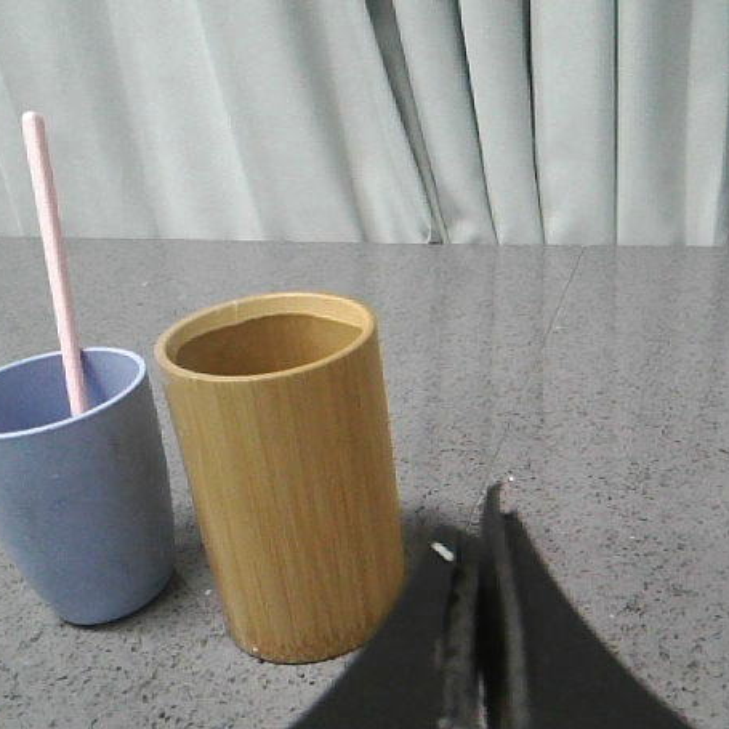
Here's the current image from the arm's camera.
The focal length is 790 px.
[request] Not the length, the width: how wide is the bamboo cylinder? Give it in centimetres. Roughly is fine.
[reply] 8
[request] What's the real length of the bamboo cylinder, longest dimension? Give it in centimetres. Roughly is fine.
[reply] 15
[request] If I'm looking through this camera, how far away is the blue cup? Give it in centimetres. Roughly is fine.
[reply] 31
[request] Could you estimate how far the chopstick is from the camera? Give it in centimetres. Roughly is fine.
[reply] 35
